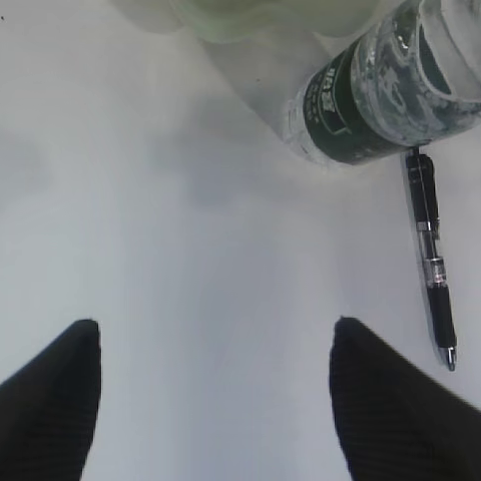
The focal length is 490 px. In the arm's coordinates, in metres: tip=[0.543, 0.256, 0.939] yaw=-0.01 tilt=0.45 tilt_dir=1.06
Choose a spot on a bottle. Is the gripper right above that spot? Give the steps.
Bottle: pixel (438, 67)
Where the gripper would land: (148, 285)
Gap right in the picture ≈ 0.085 m
Gap up in the picture ≈ 0.087 m
Picture right, in the arm's axes = (cos(yaw), sin(yaw)) = (cos(-0.01), sin(-0.01)) = (1.000, -0.010)
Picture up, in the arm's axes = (-sin(yaw), cos(yaw)) = (0.010, 1.000)
Move = gap right * picture right + gap up * picture up = 0.085 * (1.000, -0.010) + 0.087 * (0.010, 1.000) = (0.086, 0.086) m
New position = tip + move = (0.543, 0.256) + (0.086, 0.086) = (0.629, 0.342) m
Distance to move = sqrt(0.086^2 + 0.086^2) = 0.122 m
Lined up (within 0.02 m)? 0.122 >= 0.02, so no
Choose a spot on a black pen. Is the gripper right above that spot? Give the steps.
Black pen: pixel (420, 165)
Where the gripper would land: (148, 285)
Gap right in the picture ≈ 0.169 m
Gap up in the picture ≈ 0.074 m
Picture right, in the arm's axes = (cos(yaw), sin(yaw)) = (cos(-0.01), sin(-0.01)) = (1.000, -0.010)
Picture up, in the arm's axes = (-sin(yaw), cos(yaw)) = (0.010, 1.000)
Move = gap right * picture right + gap up * picture up = 0.169 * (1.000, -0.010) + 0.074 * (0.010, 1.000) = (0.170, 0.072) m
New position = tip + move = (0.543, 0.256) + (0.170, 0.072) = (0.713, 0.328) m
Distance to move = sqrt(0.170^2 + 0.072^2) = 0.185 m
Lined up (within 0.02 m)? 0.185 >= 0.02, so no
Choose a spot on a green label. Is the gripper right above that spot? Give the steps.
Green label: pixel (338, 127)
Where the gripper would land: (148, 285)
Gap right in the picture ≈ 0.082 m
Gap up in the picture ≈ 0.080 m
Picture right, in the arm's axes = (cos(yaw), sin(yaw)) = (cos(-0.01), sin(-0.01)) = (1.000, -0.010)
Picture up, in the arm's axes = (-sin(yaw), cos(yaw)) = (0.010, 1.000)
Move = gap right * picture right + gap up * picture up = 0.082 * (1.000, -0.010) + 0.080 * (0.010, 1.000) = (0.083, 0.079) m
New position = tip + move = (0.543, 0.256) + (0.083, 0.079) = (0.626, 0.335) m
Distance to move = sqrt(0.083^2 + 0.079^2) = 0.115 m
Lined up (within 0.02 m)? 0.115 >= 0.02, so no
